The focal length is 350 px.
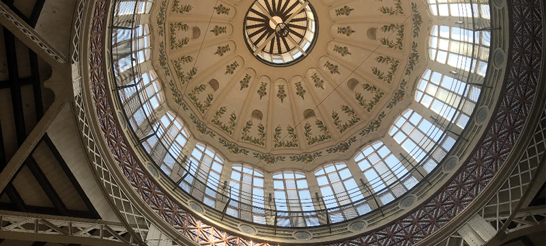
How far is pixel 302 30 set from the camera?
83.1 feet

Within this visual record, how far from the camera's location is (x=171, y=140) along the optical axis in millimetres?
18969

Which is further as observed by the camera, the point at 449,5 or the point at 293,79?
the point at 293,79

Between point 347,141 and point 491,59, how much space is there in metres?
9.73

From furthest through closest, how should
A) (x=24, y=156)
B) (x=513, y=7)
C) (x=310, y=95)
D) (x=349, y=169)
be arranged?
(x=310, y=95)
(x=349, y=169)
(x=513, y=7)
(x=24, y=156)

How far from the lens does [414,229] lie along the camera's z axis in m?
15.0

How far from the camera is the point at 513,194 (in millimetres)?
12695

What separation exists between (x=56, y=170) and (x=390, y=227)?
1368cm

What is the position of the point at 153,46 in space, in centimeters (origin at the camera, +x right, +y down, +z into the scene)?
(-689, -442, 2019)

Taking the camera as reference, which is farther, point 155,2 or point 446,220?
point 155,2

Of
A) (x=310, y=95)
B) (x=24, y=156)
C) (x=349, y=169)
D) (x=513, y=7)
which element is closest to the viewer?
(x=24, y=156)

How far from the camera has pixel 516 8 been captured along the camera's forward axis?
13.1 metres

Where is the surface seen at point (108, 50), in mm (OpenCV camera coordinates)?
(-6615, -2917, 14086)

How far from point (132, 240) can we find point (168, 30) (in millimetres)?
13323

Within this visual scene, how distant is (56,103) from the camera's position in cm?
1119

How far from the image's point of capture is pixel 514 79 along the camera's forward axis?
13.8m

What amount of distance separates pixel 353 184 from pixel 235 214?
7010 millimetres

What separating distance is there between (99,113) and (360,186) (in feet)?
44.9

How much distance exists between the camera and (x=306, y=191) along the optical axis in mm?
20422

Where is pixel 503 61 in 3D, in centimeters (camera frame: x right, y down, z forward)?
(943, -253, 1437)

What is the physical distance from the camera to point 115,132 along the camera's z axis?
14.3 metres

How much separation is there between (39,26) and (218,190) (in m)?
10.9
